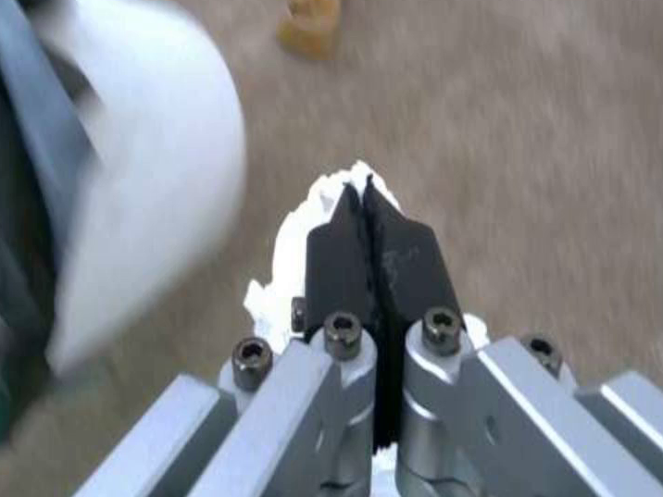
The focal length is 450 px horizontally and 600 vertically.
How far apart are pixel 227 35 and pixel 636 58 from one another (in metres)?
0.633

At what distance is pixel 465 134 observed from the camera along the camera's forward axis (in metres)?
0.647

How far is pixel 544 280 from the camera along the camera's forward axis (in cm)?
58.0

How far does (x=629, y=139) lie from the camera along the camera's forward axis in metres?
0.648

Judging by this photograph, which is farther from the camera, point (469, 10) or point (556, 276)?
point (469, 10)

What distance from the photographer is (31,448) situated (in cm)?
49.9

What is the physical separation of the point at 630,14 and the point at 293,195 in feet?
1.937

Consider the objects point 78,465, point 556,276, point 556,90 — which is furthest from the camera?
point 556,90

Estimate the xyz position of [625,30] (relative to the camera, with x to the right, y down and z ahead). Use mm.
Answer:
(466, -260, 709)

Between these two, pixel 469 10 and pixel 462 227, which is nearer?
pixel 462 227

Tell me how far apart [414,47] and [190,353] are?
46.8 centimetres

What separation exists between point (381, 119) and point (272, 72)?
0.174 m

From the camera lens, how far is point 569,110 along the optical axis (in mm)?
662

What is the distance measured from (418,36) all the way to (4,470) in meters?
0.687

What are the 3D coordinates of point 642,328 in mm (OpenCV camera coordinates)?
(379, 72, 561)

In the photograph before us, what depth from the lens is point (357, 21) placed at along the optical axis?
2.323 feet

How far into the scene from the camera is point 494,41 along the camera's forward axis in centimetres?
70.1

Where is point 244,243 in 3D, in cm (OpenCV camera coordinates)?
(-11.2, -0.5, 58.6)

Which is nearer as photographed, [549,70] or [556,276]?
[556,276]

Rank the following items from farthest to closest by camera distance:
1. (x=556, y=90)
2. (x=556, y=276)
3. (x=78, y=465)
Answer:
(x=556, y=90) > (x=556, y=276) > (x=78, y=465)

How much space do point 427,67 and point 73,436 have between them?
594 millimetres

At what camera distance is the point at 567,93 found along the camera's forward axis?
67.1 cm

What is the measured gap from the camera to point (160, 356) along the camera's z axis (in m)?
0.537
